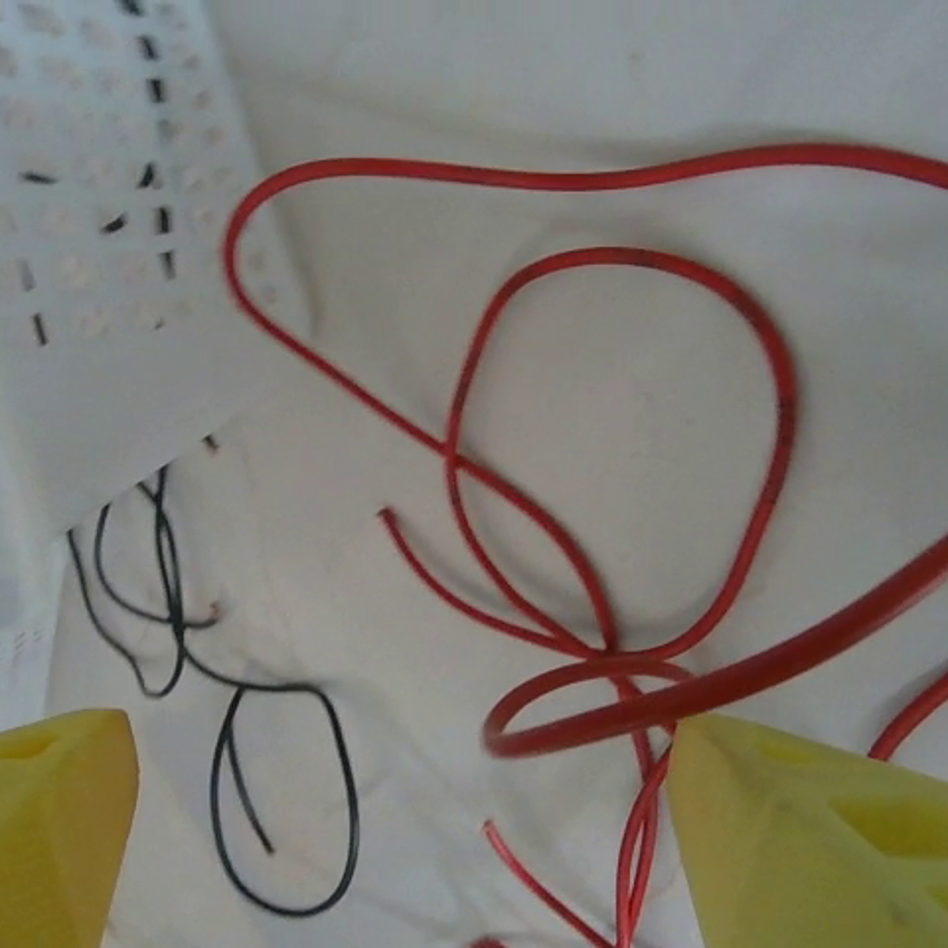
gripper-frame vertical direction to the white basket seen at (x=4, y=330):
up
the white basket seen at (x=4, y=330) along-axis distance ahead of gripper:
55mm
